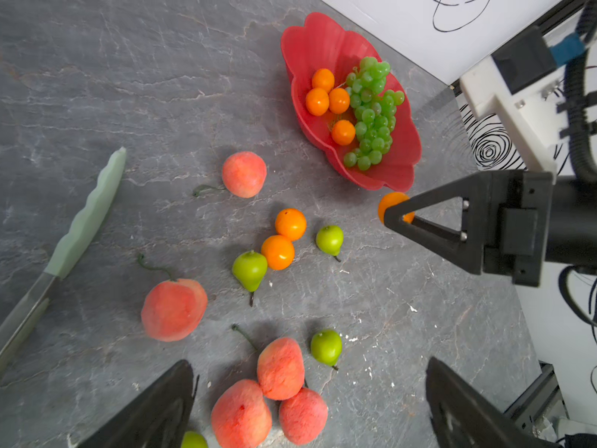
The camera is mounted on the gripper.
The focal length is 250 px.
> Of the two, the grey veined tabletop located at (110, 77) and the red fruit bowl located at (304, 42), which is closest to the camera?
grey veined tabletop
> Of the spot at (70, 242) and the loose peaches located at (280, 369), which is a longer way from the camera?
loose peaches located at (280, 369)
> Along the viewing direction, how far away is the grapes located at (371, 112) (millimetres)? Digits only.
361
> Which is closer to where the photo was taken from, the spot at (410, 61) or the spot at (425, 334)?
spot at (425, 334)
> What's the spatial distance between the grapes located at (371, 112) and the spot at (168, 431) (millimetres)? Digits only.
382
